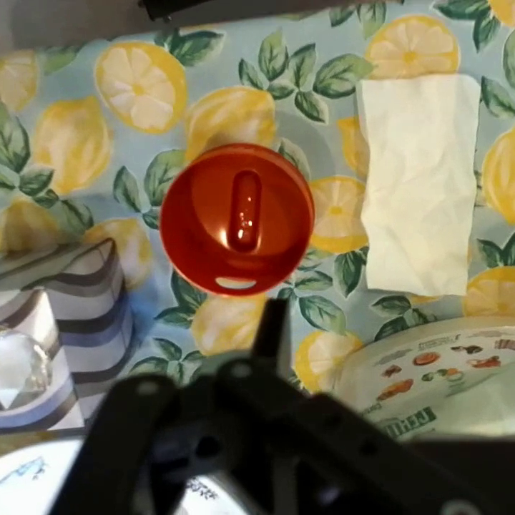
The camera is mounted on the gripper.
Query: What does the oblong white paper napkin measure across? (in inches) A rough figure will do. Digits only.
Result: 4
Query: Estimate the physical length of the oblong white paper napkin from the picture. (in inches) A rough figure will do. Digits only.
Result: 7
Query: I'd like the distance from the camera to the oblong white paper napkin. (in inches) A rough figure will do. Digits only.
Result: 18
